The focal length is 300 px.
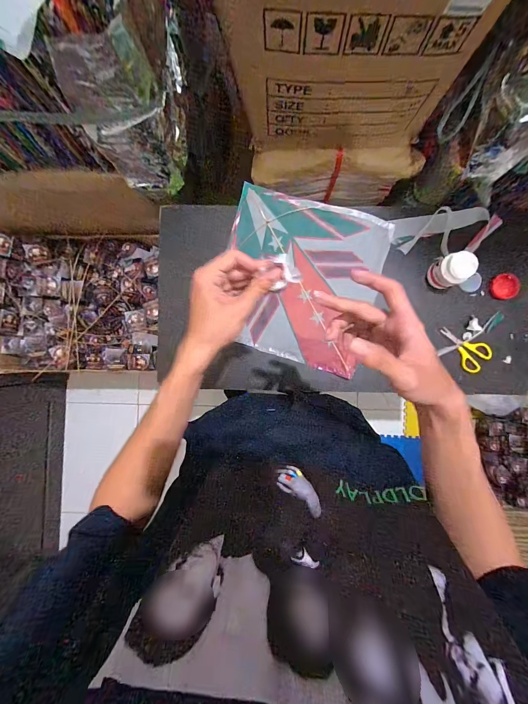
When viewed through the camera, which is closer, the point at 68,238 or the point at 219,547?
the point at 219,547

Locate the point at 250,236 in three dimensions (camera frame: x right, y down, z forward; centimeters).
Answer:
(-2.8, -24.7, 64.9)

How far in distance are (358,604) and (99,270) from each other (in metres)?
1.022

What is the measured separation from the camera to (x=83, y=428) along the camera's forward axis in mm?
1433

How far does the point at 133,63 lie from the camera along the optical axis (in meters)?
0.435

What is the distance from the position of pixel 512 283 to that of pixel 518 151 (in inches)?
9.89

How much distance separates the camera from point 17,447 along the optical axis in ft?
3.554

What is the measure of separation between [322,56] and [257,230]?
0.952 feet

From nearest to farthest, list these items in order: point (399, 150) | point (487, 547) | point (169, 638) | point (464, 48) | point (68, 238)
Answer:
point (169, 638), point (487, 547), point (464, 48), point (399, 150), point (68, 238)

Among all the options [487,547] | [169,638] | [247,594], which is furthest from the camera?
[487,547]

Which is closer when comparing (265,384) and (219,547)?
(219,547)

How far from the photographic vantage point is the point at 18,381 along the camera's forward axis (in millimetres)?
1028

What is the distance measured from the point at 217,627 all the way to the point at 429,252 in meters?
0.704

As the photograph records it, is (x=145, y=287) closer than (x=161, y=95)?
No

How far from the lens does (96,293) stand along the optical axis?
923mm

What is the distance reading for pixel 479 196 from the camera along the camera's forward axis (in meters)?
0.667

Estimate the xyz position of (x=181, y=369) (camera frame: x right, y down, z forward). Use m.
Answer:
(-0.089, 0.018, 0.326)

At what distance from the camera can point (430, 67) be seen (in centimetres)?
51.0

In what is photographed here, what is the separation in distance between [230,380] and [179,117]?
554 millimetres

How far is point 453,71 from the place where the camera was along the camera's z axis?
1.697 ft

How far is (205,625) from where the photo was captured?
0.617 feet

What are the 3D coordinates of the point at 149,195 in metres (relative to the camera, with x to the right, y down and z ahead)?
(-0.274, -0.372, 0.726)

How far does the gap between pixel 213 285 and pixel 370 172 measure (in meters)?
0.686
